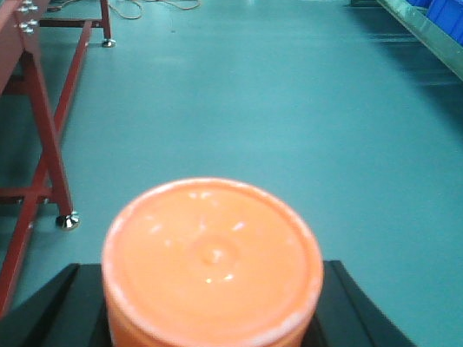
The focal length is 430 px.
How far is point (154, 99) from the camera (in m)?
2.013
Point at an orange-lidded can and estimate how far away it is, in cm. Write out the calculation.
Pixel: (213, 255)
Opposite edges: (102, 286), (322, 286)
Span in pixels = 322 − 102 = 220 px
Actual span ≈ 4.8 cm
Depth = focal length × actual span ÷ span in pixels = 430 × 4.8 ÷ 220 = 9.4 cm
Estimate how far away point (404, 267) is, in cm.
140.2
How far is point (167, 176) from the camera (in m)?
1.649
